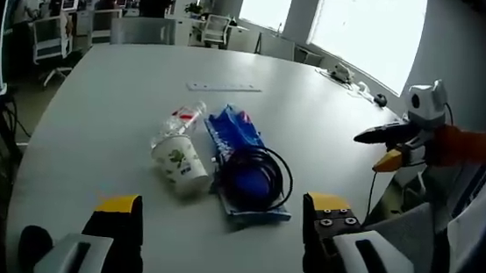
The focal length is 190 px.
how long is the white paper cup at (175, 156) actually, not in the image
roughly 9.8 centimetres
